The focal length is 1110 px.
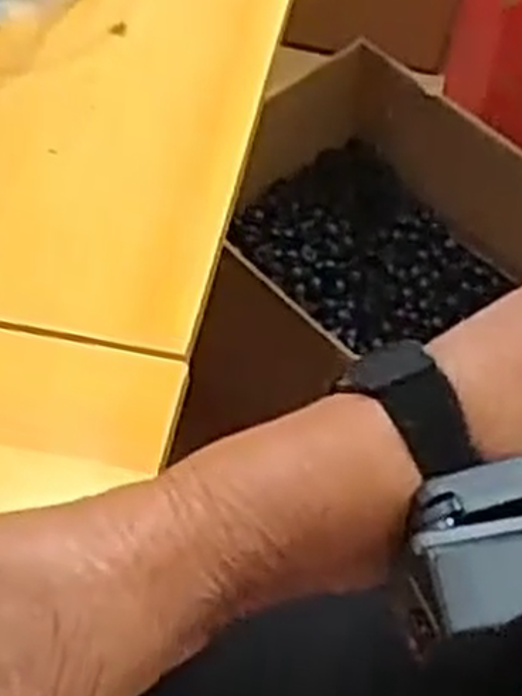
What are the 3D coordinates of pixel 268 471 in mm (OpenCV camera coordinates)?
(2, 33, 295)

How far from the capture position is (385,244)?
3.310 ft

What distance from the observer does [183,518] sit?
0.284 m

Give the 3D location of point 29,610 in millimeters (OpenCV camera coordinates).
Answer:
(-56, 63, 264)

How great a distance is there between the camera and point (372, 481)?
29.5 centimetres

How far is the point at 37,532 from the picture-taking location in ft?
0.924

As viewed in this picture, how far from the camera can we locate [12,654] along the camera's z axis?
26.0cm

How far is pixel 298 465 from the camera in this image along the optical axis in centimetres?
29.6

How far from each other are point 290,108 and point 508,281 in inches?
9.95

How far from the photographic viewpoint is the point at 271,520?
0.951ft

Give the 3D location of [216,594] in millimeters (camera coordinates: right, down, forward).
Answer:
(-12, 64, 285)

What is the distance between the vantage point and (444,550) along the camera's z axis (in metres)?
0.272

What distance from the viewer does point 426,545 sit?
27.3 cm

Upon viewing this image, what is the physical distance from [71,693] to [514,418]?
0.137 meters
